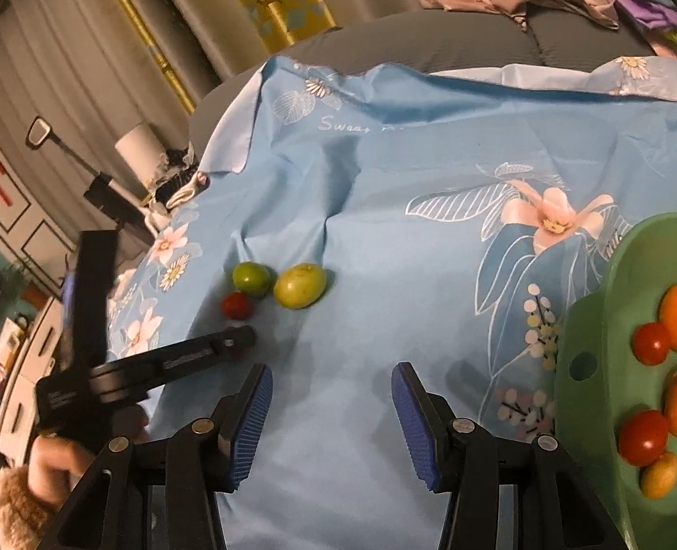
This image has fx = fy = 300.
**How far is pixel (x=206, y=364) from me, looking through this camera (cm)? Round it.**
15

**How much distance lies between pixel (x=168, y=187) and pixel (x=510, y=241), point to point (cm)? Round it.**
73

**Which is the more faraway one, pixel (x=511, y=317) or pixel (x=274, y=425)?**
pixel (x=274, y=425)

